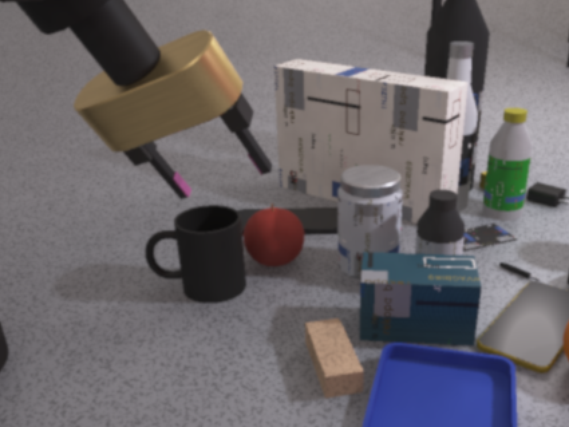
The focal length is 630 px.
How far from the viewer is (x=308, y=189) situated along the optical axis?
991 mm

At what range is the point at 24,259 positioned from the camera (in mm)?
837

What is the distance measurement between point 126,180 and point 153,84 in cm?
60.1

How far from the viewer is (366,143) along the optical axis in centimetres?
89.2

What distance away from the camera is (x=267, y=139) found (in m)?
1.248

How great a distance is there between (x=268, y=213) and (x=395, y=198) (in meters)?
0.156

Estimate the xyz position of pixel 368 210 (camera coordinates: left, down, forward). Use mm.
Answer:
(-94, -3, 707)

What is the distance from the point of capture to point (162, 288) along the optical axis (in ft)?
2.477

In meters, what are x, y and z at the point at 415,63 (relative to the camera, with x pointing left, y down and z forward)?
(-0.375, -0.425, 1.826)

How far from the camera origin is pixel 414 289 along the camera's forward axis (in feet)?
1.993

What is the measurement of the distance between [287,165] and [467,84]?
0.980 feet

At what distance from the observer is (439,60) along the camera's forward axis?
0.898 metres

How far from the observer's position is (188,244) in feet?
2.279

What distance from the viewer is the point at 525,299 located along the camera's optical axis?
2.246 ft

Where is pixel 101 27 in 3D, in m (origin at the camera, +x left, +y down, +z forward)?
(0.134, -0.136, 0.484)
